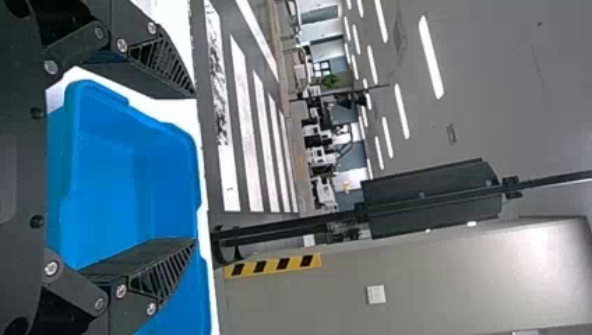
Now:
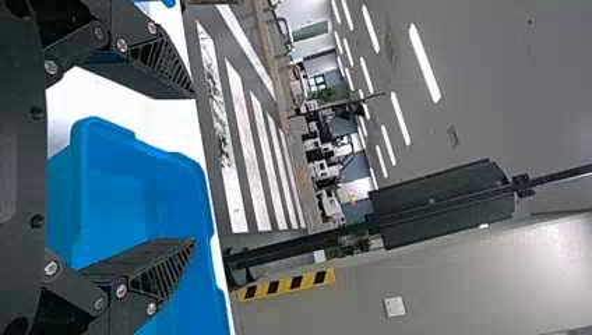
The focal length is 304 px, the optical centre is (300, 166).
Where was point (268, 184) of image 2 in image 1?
[264, 166]
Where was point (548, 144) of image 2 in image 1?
[542, 149]
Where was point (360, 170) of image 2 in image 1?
[357, 160]
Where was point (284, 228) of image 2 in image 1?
[276, 210]
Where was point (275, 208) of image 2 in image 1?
[269, 190]
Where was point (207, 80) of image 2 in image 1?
[210, 55]
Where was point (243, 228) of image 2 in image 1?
[235, 206]
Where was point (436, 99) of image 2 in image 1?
[438, 95]
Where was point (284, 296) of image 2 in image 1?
[269, 276]
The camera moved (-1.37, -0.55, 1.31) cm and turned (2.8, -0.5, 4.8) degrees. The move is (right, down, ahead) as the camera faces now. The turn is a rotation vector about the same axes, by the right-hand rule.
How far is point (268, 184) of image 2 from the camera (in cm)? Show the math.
Match in image 1: (264, 166)
Lens distortion: small
Corrected for the turn = (264, 166) rotated by (-2.8, 0.5, -4.8) degrees = (267, 184)
Shift in x = 267 - 268 = -1 px, too small to triangulate
Depth by eye ~ 431.5 cm
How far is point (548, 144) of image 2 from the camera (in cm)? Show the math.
Match in image 1: (542, 149)
Lens distortion: small
Corrected for the turn = (542, 149) rotated by (-2.8, 0.5, -4.8) degrees = (544, 143)
Shift in x = 544 - 548 = -4 px, too small to triangulate
Depth by eye ~ 249.1 cm
